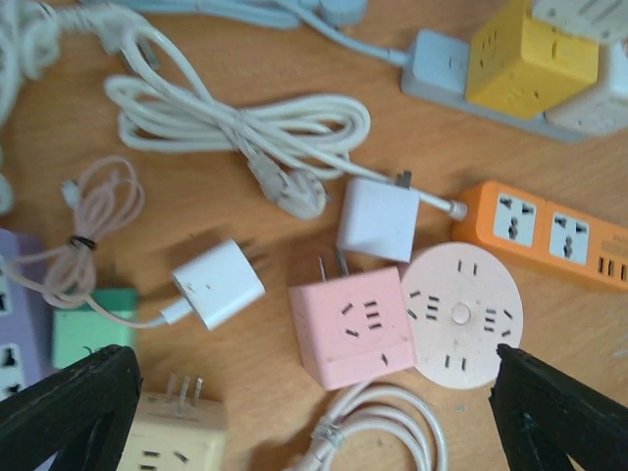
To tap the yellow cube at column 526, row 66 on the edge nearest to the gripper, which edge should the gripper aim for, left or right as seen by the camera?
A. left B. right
A.
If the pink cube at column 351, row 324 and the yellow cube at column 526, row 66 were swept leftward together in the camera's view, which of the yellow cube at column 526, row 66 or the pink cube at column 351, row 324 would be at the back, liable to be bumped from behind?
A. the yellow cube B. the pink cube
A.
